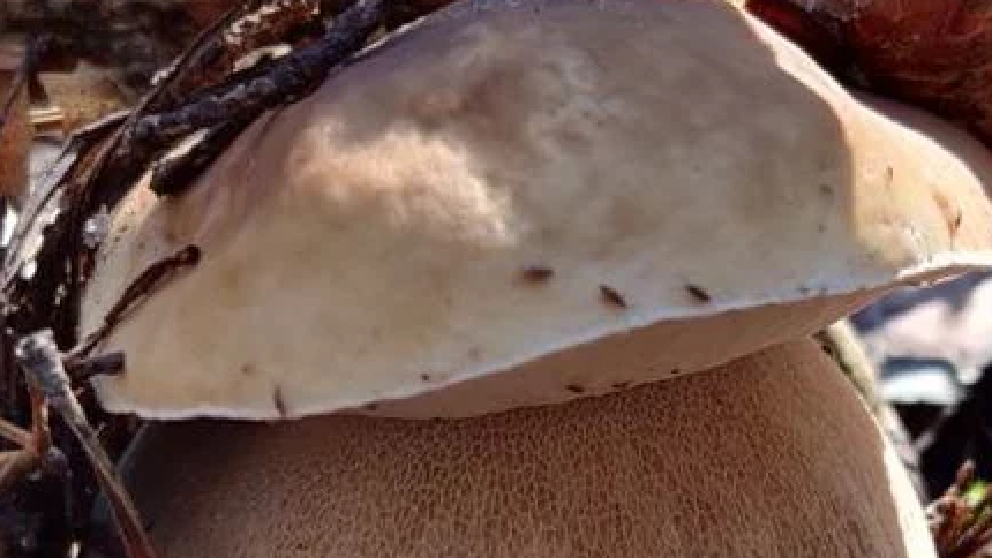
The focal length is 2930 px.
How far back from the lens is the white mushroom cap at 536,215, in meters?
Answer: Somewhere near 0.256 m.
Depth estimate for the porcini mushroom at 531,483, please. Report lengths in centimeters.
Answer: 30.4 cm.
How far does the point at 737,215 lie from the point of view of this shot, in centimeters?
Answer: Close to 25.8 cm.
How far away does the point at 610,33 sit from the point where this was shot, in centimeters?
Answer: That's 27.1 cm.
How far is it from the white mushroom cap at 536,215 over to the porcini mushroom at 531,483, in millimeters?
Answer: I'd say 55 mm.
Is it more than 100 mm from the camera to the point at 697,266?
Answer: yes
